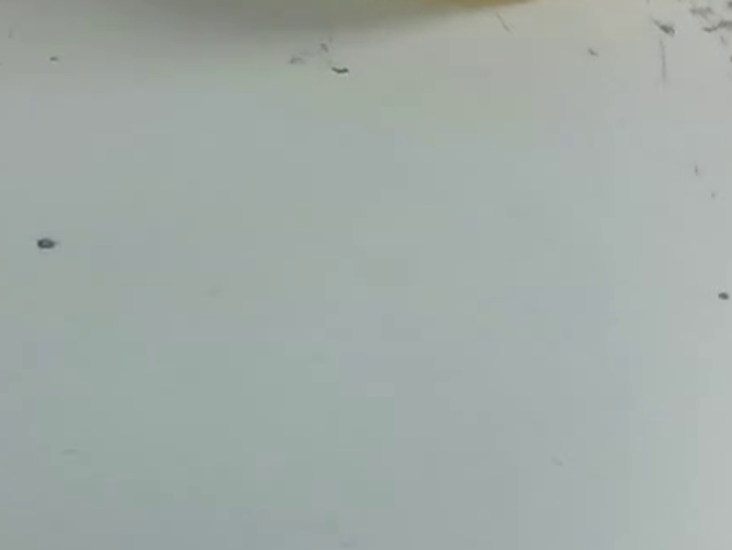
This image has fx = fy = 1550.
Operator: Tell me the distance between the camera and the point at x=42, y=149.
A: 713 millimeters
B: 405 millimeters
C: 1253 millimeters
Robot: B: 405 millimeters
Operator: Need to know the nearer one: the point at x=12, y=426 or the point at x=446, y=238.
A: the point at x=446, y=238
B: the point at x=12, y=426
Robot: B: the point at x=12, y=426
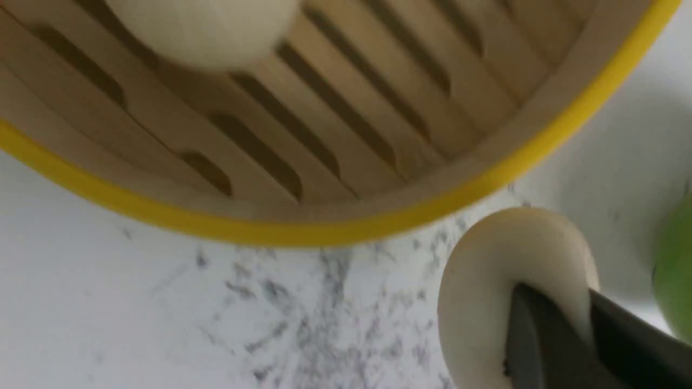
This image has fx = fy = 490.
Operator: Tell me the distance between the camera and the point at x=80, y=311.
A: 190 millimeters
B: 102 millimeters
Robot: A: 190 millimeters
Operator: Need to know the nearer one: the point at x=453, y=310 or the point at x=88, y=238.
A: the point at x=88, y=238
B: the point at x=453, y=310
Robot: B: the point at x=453, y=310
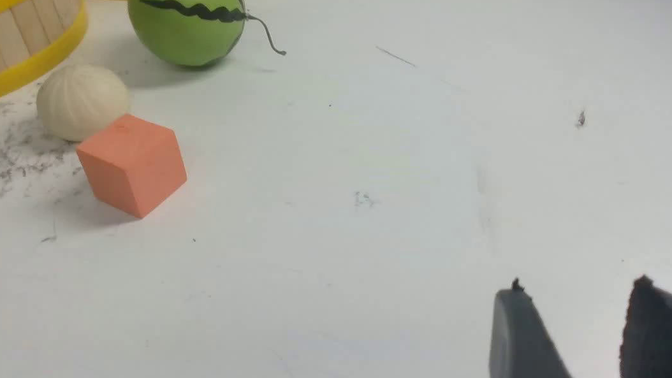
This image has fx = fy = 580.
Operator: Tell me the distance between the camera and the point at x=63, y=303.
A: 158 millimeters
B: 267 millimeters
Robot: B: 267 millimeters
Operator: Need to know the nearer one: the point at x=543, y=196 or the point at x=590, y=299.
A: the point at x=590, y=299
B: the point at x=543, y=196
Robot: A: the point at x=590, y=299
